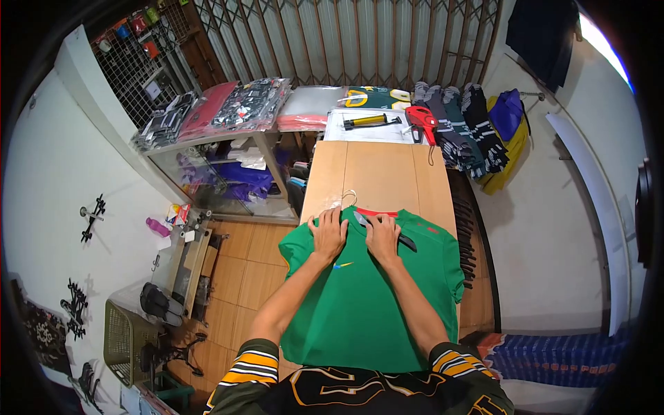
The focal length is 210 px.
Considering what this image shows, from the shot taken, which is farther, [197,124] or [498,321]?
[498,321]

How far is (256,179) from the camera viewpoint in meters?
1.27

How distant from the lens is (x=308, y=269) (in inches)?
20.20

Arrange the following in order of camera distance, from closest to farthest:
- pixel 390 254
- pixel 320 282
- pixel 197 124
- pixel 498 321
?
pixel 390 254 → pixel 320 282 → pixel 197 124 → pixel 498 321

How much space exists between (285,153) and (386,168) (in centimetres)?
82.4

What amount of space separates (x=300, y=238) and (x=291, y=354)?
349 mm

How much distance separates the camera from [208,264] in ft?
4.96

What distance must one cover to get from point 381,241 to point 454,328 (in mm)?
337

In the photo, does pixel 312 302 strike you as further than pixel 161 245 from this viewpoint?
No

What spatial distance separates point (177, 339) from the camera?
1353 millimetres

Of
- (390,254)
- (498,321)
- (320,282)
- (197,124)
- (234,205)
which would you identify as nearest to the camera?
(390,254)

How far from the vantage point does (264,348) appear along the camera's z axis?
0.29 m

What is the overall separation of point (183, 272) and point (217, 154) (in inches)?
42.10

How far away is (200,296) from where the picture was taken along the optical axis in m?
1.41

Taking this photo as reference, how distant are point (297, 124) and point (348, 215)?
0.62 metres

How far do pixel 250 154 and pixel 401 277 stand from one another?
904mm

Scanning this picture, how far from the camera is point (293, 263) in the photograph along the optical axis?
618mm

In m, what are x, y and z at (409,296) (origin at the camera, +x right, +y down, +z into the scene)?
(0.191, 0.196, 0.445)

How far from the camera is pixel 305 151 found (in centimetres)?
139.3

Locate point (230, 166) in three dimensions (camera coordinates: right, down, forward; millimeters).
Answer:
(-705, -334, 1399)

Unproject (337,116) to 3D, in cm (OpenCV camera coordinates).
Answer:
(4.4, -43.3, 88.4)

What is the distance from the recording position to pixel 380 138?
816 millimetres

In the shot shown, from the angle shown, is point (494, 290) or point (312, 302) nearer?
point (312, 302)
